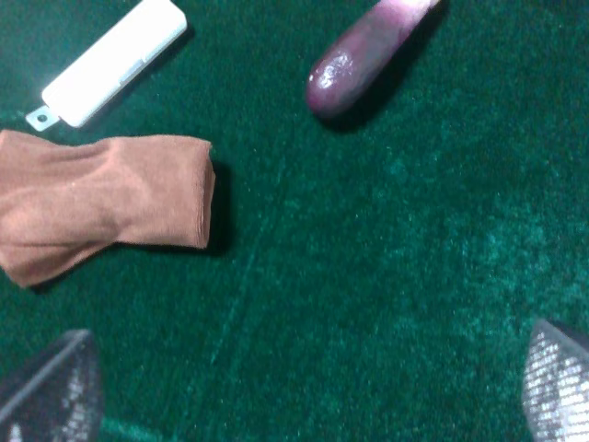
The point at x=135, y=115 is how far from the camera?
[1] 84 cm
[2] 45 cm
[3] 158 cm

2

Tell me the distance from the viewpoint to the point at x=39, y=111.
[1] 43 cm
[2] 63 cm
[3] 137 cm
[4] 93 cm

1

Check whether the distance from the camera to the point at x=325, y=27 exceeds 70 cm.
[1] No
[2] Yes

1

